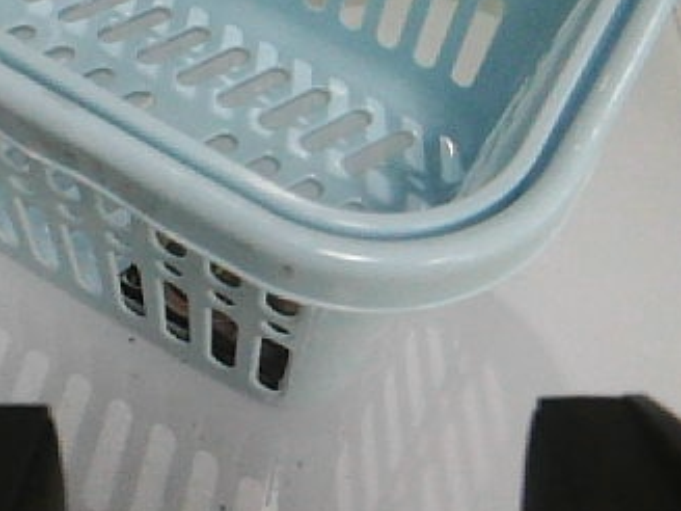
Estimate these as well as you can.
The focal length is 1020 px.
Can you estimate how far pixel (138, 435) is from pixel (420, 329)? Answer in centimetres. They're about 12.2 cm apart.
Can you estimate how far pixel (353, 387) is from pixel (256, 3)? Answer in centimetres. They're about 18.9 cm apart.
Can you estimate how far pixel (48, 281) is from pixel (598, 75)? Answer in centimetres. They're about 24.2 cm apart.
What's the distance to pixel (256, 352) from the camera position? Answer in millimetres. Its depth is about 345 mm.
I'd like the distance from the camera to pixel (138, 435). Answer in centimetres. Roughly 38.8 cm.
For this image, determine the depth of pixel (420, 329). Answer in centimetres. I'd say 42.7 cm.
